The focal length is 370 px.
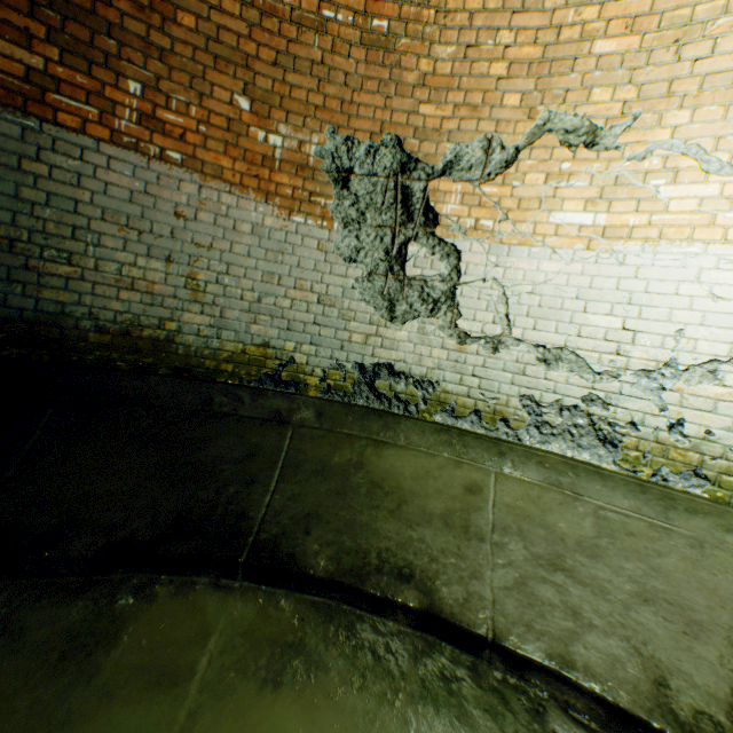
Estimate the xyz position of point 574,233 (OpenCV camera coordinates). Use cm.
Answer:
(158, -102, 279)

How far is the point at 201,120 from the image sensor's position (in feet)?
9.37

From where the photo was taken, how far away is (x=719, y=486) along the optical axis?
7.75ft

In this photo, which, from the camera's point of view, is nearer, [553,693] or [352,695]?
[352,695]

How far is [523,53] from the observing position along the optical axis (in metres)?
2.70

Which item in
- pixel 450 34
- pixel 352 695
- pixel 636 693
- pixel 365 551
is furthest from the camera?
pixel 450 34

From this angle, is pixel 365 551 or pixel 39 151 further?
pixel 39 151

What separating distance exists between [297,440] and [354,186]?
221cm

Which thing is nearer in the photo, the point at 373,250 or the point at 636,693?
the point at 636,693

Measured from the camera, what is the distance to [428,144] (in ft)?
10.0

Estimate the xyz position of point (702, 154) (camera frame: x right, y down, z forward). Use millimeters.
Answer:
(2209, -1396, 2408)

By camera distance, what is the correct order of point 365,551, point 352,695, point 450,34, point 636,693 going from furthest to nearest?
point 450,34, point 365,551, point 636,693, point 352,695

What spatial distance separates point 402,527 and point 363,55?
11.6 ft

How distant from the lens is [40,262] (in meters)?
2.60

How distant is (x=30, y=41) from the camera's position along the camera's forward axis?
2359 mm

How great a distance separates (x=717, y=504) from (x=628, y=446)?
549 millimetres

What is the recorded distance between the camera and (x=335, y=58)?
2.90m

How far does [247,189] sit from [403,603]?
314 cm

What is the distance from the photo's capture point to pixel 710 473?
239 cm

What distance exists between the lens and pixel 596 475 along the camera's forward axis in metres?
2.63

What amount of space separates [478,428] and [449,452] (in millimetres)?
317

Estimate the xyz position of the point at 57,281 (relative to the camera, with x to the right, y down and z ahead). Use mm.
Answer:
(-2244, -620, 2664)

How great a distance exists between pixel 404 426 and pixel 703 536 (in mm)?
2066
